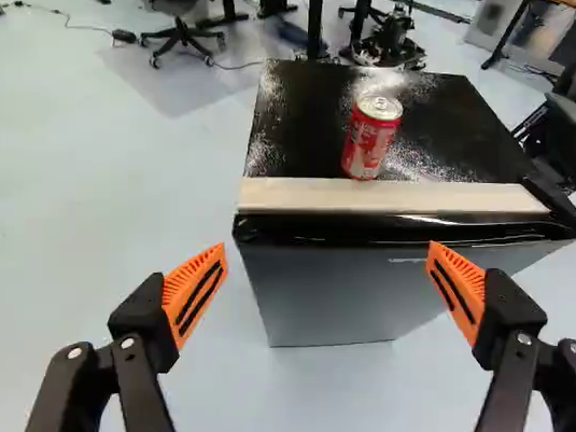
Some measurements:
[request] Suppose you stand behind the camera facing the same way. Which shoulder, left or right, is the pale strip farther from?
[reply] Left.
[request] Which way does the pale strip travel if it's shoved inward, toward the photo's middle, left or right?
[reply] Left.
